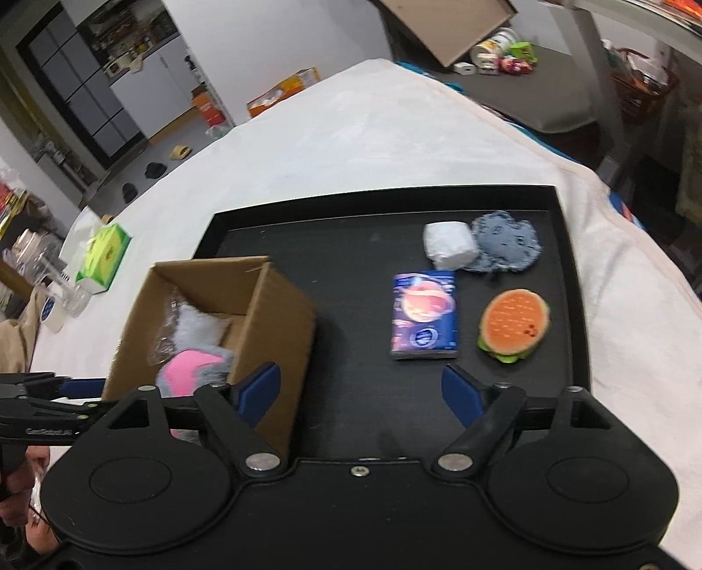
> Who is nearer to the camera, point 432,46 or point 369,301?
Of point 432,46 and point 369,301, the camera is closer to point 369,301.
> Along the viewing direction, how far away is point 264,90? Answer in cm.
As far as I can tell, point 264,90 is 135.6 centimeters from the camera.
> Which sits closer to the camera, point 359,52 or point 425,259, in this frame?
In this photo, of point 359,52 and point 425,259, the one closer to the camera is point 425,259.
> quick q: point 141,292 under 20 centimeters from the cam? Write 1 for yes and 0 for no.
0
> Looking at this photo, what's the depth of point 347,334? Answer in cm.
In this image, the depth of point 347,334 is roughly 30.0 centimeters.
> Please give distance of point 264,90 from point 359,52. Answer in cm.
Going straight from point 264,90 to point 359,52 covers 54.1 centimeters.
